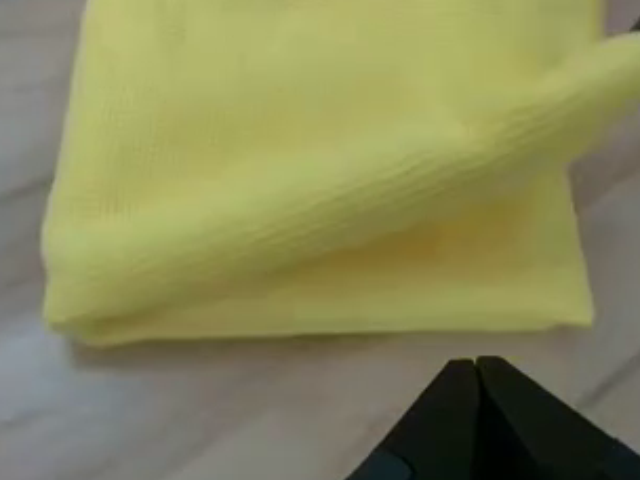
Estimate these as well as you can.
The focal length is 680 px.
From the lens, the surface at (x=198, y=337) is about 6 in away.
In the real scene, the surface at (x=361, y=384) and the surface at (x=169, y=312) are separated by 2 in, point to point.
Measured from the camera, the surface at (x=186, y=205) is 6 in away.
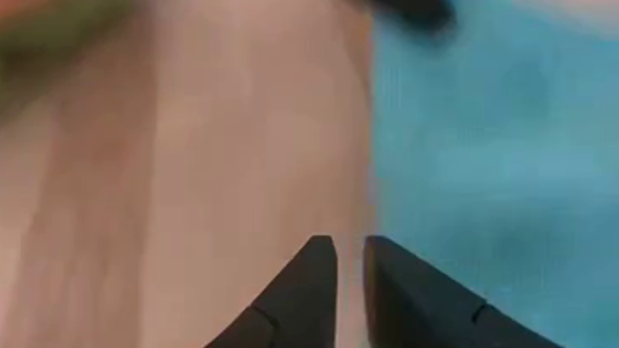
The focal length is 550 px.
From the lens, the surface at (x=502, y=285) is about 6 in away.
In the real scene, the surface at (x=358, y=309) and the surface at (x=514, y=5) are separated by 6 in, point to point.
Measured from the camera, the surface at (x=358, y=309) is 6 in away.
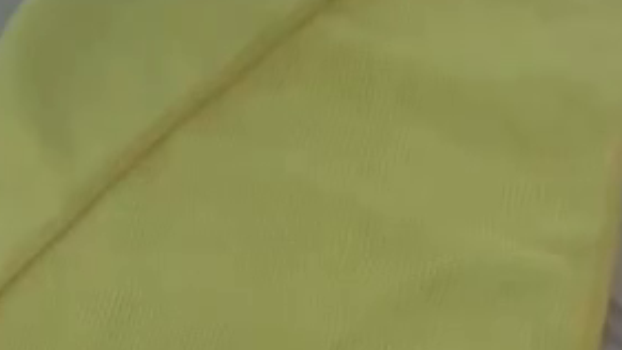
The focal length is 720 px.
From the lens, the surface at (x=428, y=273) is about 9 in away.
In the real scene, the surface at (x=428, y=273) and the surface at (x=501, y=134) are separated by 2 in, point to point.
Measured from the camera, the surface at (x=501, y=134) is 10 in away.
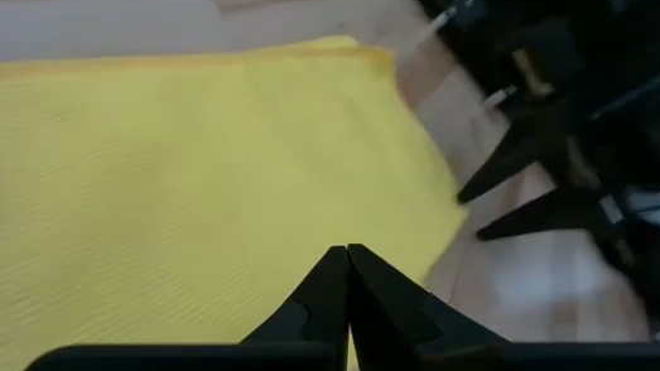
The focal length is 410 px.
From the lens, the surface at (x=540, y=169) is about 18 in away.
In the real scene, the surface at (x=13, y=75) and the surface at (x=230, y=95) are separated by 3 in, point to point.
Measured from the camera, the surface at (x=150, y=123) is 6 in away.
